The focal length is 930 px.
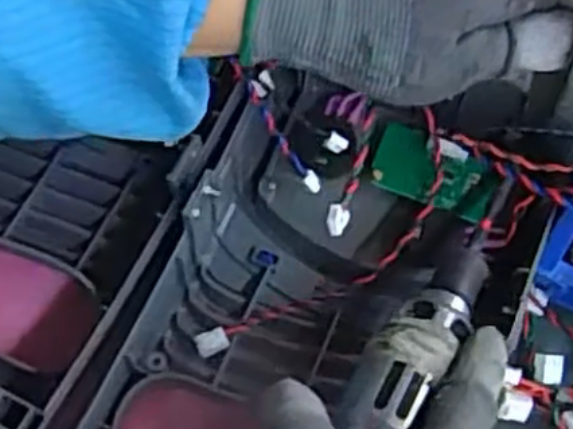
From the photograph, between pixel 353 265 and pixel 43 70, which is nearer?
pixel 43 70

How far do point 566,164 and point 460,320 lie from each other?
98 mm

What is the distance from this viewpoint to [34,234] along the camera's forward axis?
470 millimetres

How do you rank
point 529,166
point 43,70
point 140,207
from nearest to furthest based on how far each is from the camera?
point 43,70, point 529,166, point 140,207

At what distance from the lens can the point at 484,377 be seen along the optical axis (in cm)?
34.3

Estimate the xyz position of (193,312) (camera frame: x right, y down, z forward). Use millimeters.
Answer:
(-44, 47, 443)

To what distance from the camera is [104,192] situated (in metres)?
0.475

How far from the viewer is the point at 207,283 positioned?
0.453 meters

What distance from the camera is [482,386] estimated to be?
0.339 m

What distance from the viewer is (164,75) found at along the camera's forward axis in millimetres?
337

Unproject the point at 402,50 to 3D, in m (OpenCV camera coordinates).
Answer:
(0.044, -0.062, 0.352)

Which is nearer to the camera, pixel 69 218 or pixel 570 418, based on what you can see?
pixel 570 418

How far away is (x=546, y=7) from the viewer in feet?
1.202

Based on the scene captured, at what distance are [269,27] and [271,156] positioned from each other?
10.9 cm

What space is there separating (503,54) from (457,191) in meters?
0.100

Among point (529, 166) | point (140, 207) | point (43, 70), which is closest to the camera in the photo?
point (43, 70)

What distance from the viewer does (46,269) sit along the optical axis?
47.4cm

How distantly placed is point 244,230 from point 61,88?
14.2 cm

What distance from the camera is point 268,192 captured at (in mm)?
460

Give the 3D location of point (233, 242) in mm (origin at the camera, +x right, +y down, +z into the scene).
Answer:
(-26, 14, 459)

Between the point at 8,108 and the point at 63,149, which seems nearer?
the point at 8,108

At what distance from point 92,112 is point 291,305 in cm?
14.3

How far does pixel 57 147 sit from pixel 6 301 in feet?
0.269
